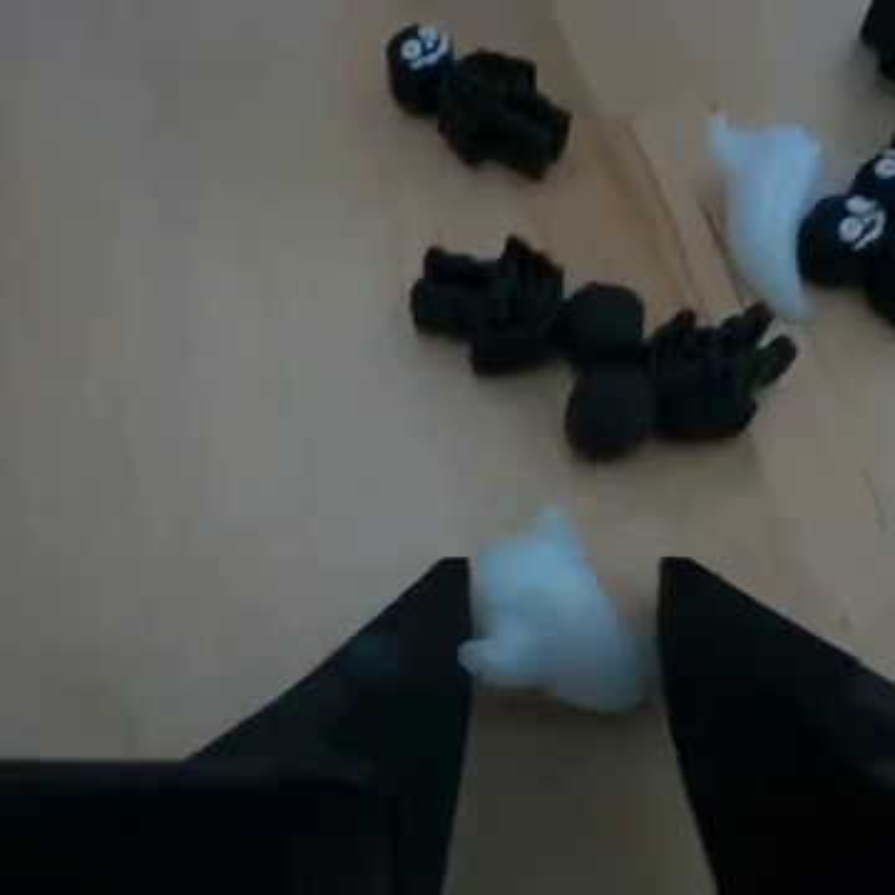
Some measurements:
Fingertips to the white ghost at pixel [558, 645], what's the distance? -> About 1.8 centimeters
